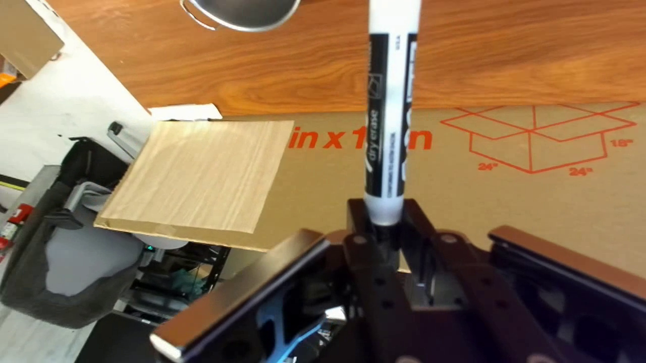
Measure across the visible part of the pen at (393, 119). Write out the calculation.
Actual size ≈ 1.6 cm
Edge pixels: (368, 118), (410, 121)
Size in the image = √((410 - 368)² + (121 - 118)²) = 42 px
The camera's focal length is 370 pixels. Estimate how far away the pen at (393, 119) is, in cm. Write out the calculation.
Depth = focal length · actual size / size in the image = 370 · 1.6 / 42 = 14.1 cm
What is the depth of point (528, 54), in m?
0.296
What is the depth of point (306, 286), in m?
0.118
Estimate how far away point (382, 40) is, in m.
0.126
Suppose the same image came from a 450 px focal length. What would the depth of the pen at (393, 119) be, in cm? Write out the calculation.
Depth = focal length · actual size / size in the image = 450 · 1.6 / 42 = 17.1 cm
